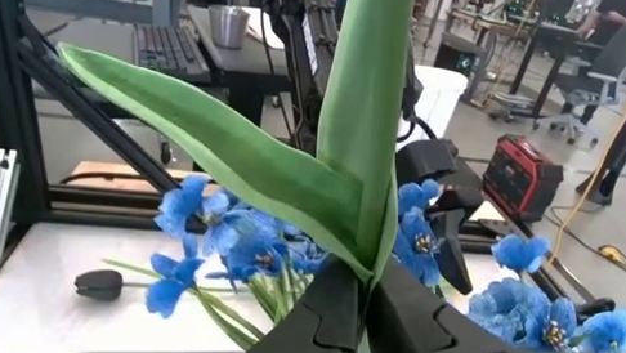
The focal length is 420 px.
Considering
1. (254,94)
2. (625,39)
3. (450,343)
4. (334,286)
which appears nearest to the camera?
(450,343)

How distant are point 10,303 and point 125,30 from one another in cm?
99.8

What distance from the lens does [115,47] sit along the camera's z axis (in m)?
1.068

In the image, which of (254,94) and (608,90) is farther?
(608,90)

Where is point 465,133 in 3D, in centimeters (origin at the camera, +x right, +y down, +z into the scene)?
(144.6, -40.5, 394.0)

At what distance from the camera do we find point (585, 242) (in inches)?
99.30

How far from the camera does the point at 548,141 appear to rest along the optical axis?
420.6cm

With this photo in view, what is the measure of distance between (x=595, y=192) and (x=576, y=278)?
1372mm

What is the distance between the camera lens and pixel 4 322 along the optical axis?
1.378 feet

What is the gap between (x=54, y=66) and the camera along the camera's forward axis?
0.475 metres

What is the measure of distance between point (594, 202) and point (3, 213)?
3.563 m

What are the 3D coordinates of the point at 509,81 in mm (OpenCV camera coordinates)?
(2247, -1079, 4765)

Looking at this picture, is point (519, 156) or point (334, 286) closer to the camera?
point (334, 286)

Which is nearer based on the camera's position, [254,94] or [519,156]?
[254,94]

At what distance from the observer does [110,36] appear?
3.791 ft

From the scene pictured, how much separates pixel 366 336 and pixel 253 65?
2.830 ft

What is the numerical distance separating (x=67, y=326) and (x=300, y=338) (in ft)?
1.528

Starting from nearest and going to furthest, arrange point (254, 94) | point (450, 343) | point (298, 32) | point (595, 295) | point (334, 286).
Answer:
point (450, 343)
point (334, 286)
point (298, 32)
point (254, 94)
point (595, 295)

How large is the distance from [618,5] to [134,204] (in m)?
4.977

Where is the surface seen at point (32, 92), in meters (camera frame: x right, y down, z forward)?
(-0.324, -0.097, 0.491)

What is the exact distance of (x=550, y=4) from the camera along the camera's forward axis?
4308 mm

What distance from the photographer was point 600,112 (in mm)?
4320

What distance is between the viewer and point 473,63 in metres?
4.809
